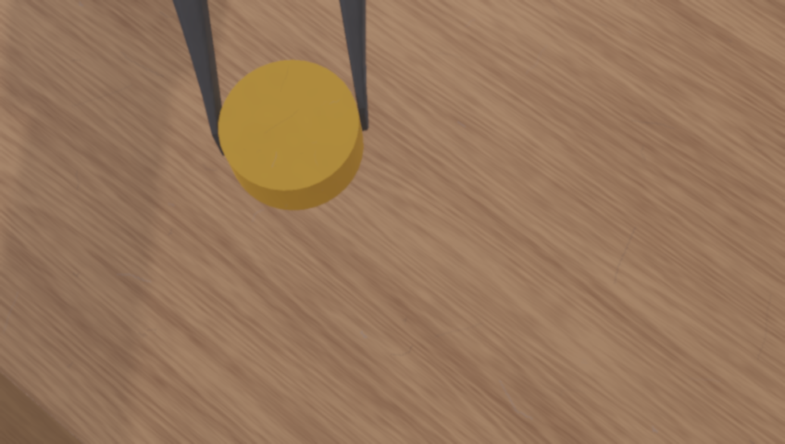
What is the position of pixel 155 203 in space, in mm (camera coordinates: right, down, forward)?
(-124, -9, 642)

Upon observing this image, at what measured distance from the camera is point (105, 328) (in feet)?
2.02

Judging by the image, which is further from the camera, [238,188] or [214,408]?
[238,188]

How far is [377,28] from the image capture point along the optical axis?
2.243 feet

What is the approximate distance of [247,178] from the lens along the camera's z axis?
15.62 inches

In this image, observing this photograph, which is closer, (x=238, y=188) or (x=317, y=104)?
(x=317, y=104)

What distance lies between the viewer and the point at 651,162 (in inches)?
25.56

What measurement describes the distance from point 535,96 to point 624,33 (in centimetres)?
6.4

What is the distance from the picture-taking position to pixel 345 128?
15.77 inches

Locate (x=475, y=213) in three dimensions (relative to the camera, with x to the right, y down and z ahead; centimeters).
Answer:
(4.3, -0.5, 63.9)

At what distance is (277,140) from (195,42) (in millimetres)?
46

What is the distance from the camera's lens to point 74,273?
24.70 inches

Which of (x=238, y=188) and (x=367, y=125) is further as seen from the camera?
(x=238, y=188)

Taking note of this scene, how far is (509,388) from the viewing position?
60.2 centimetres

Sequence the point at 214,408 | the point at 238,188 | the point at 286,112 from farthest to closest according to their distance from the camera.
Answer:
the point at 238,188, the point at 214,408, the point at 286,112

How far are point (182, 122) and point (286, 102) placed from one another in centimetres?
26.9

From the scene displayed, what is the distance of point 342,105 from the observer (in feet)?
1.32

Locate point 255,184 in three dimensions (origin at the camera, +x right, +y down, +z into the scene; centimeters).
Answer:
(-4.4, -1.2, 39.7)

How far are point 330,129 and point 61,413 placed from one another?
0.27 m

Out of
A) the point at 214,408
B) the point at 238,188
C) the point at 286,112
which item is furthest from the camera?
the point at 238,188

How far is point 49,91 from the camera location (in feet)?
2.20

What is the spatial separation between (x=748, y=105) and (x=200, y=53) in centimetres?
35.7

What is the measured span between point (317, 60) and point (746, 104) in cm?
23.4
